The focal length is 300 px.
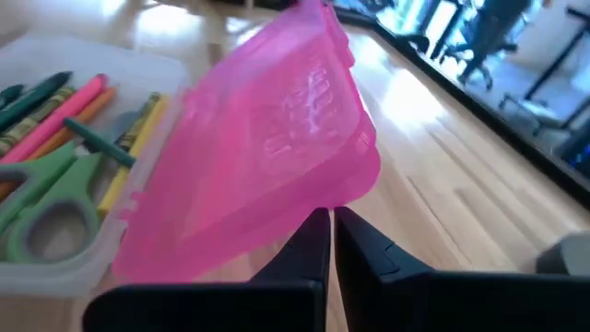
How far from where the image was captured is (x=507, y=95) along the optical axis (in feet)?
10.078

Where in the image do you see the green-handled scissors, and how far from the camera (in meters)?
[46, 203], 0.166 meters

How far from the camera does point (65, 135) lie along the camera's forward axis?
211 mm

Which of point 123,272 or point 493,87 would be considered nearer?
point 123,272

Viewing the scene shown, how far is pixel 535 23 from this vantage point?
3228 mm

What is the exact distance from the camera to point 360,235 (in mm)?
78

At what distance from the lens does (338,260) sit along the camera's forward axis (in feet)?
0.293

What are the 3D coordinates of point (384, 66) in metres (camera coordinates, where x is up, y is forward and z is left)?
(0.193, 0.577, -0.165)

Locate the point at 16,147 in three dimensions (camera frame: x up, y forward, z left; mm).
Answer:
(13, 188, 179)

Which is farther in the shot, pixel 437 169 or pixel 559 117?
pixel 559 117

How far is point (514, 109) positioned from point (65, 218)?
11.788 ft

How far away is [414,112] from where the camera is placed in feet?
1.477

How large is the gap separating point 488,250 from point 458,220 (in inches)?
1.35

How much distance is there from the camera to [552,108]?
2.989 m

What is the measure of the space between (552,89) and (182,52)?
395.8 centimetres

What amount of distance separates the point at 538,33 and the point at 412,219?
13.570 feet

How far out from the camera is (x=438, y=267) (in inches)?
9.20

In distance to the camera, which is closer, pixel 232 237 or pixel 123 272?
pixel 232 237
